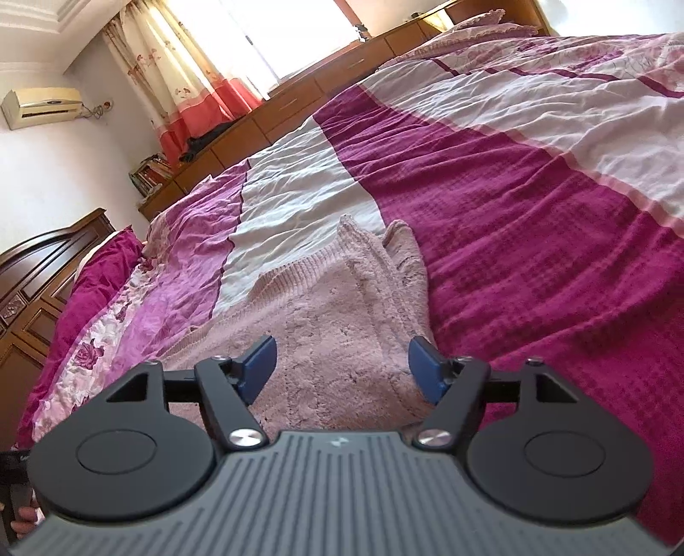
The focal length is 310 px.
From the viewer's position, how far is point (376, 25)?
2.174 meters

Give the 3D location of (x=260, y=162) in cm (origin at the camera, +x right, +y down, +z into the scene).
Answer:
(-26.7, -34.3, 98.7)

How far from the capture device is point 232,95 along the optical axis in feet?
6.953

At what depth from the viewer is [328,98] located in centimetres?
207.9

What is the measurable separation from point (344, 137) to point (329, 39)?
2.236 m

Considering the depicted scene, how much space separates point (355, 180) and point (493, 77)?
0.361 metres

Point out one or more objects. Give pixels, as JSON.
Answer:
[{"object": "curtained window", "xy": [201, 64]}, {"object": "wooden headboard", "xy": [39, 274]}]

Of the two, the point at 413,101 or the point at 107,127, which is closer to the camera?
the point at 413,101

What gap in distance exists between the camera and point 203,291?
1.789 ft

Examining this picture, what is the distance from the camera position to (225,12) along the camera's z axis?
6.584 feet

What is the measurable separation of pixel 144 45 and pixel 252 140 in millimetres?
1419

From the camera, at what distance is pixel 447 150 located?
1.195 feet

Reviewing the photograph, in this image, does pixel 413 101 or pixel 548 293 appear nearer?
pixel 548 293

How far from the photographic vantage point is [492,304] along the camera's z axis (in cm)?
18.9

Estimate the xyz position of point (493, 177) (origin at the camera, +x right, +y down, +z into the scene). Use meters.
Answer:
(0.150, -0.088, 0.281)

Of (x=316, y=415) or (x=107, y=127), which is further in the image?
(x=107, y=127)

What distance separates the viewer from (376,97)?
827 millimetres

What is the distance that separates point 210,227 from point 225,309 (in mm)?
467
